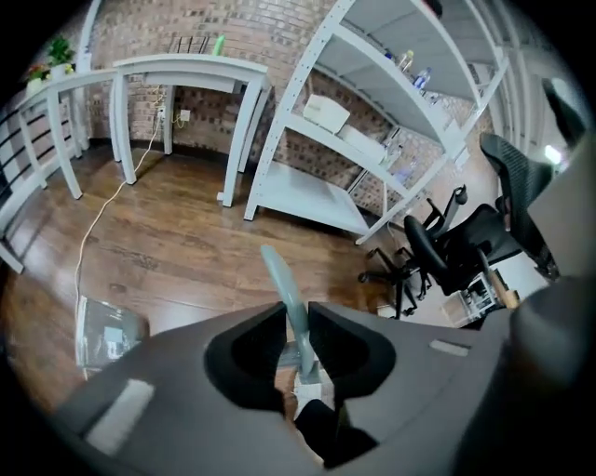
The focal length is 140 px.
The z-distance from the camera to point 307,152 is 110.1 centimeters.
From the viewpoint of this photo, point 196,180 is 82.8 centimeters away.
Between point 273,123 and point 230,237, the one lying at greater depth is point 230,237.
Measured from the camera, the farther of point 380,185 and point 362,220 is point 380,185.
